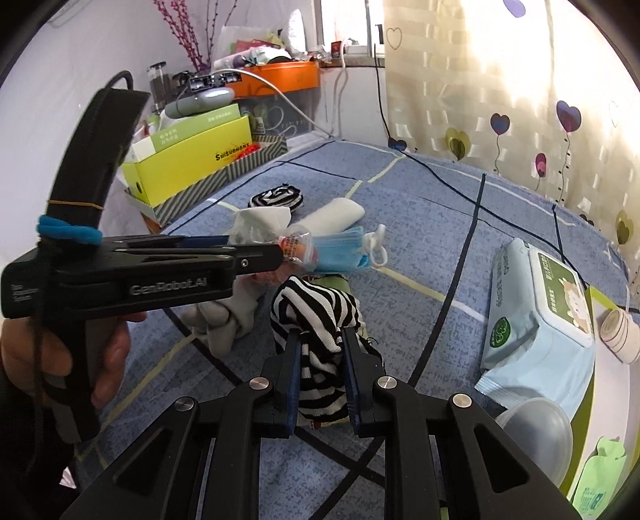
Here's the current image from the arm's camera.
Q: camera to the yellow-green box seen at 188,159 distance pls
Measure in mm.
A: Roughly 382 mm.
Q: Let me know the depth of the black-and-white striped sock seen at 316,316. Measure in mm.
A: Roughly 116 mm.
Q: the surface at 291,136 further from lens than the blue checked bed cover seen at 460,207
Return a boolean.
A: True
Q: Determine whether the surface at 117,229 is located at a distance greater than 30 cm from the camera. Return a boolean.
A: True
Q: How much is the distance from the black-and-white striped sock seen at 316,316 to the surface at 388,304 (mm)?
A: Roughly 106 mm.
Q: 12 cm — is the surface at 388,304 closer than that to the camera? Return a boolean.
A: False
